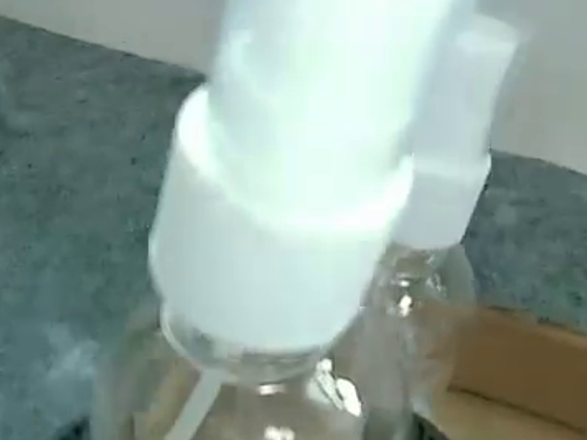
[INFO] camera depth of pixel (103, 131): 32.3 centimeters
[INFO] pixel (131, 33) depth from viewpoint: 35.6 centimeters
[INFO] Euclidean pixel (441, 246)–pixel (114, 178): 19.2 centimeters
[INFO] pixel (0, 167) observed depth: 30.5 centimeters
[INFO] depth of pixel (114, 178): 30.4 centimeters
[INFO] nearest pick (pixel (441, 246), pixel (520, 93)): pixel (441, 246)
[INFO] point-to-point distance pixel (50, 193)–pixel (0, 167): 2.7 centimeters
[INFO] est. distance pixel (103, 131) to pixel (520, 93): 17.3 centimeters
